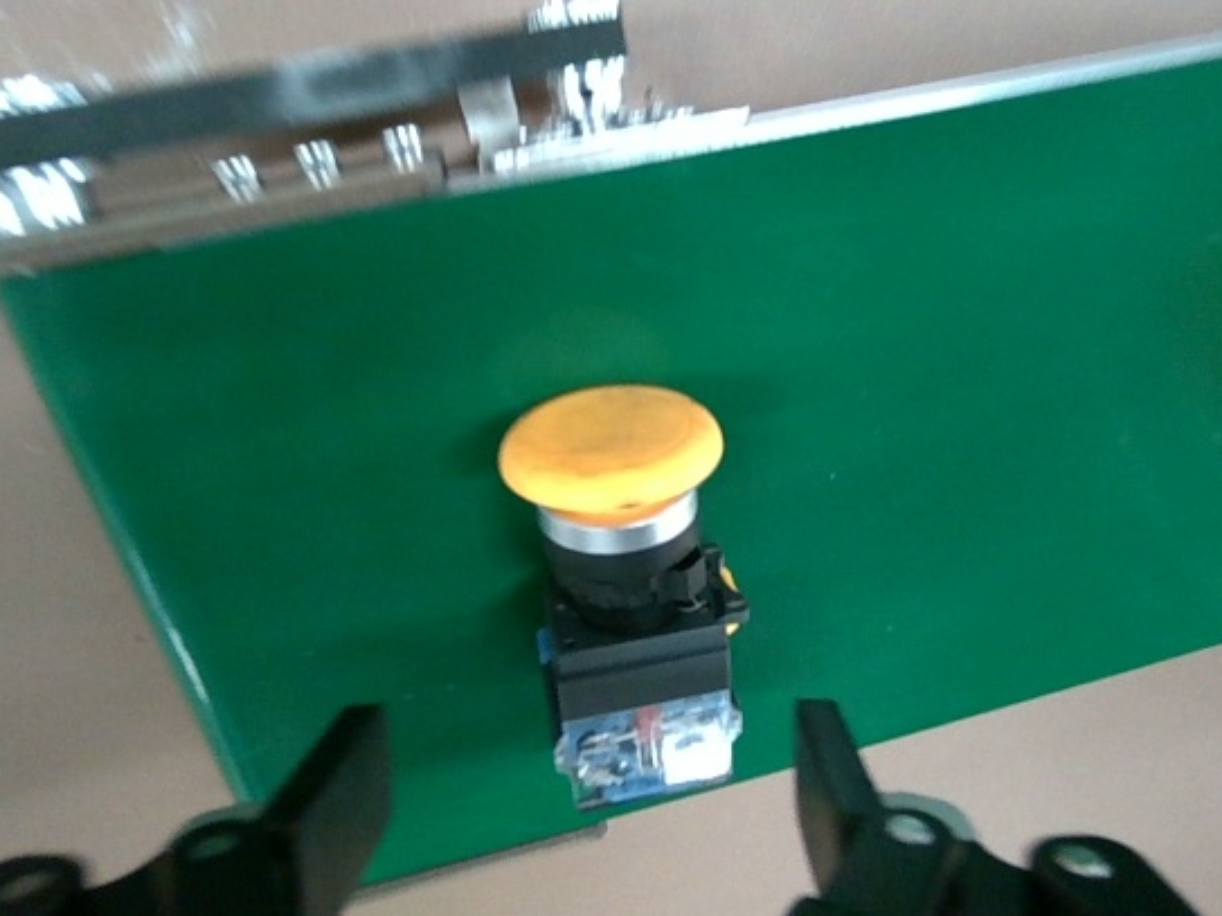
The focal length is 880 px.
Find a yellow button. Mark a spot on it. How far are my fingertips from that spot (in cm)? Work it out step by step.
Where the fingertips would meet: at (593, 735), depth ≈ 16.4 cm
Yellow button: at (608, 453), depth ≈ 15.4 cm
Forward = object depth - fingertip depth = 15.4 - 16.4 = -1.0 cm
Right of the fingertips ≈ 0.3 cm
Down from the fingertips ≈ -5.4 cm
Total distance = √(forward² + right² + down²) = √((-1.0)² + 0.3² + (-5.4)²) = 5.5 cm
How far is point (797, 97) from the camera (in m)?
0.23
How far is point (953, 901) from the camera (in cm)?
9.8
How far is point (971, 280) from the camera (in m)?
0.17
